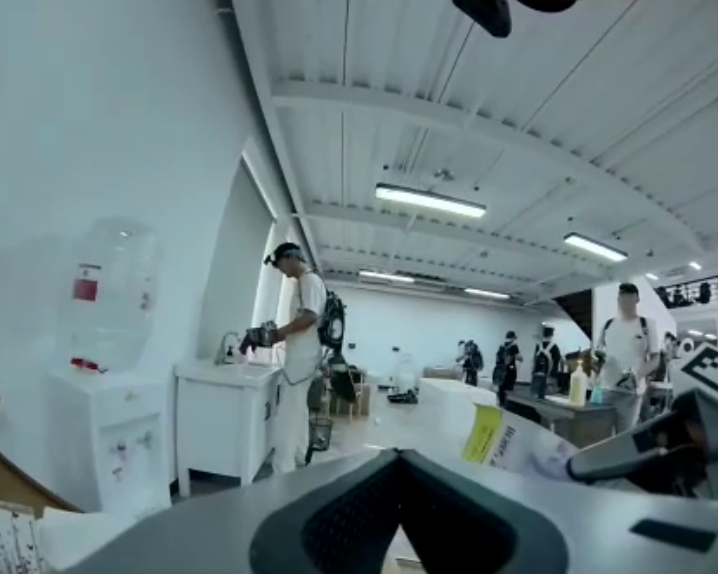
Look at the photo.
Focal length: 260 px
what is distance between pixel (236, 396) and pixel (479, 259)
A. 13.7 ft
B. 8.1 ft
A
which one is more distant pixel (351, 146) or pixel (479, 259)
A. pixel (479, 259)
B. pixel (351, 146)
A
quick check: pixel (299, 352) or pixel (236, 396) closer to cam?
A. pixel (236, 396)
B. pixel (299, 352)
A
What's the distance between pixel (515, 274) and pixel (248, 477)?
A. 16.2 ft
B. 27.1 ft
A
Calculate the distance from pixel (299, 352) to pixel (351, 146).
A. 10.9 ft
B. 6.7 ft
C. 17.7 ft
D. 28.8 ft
B
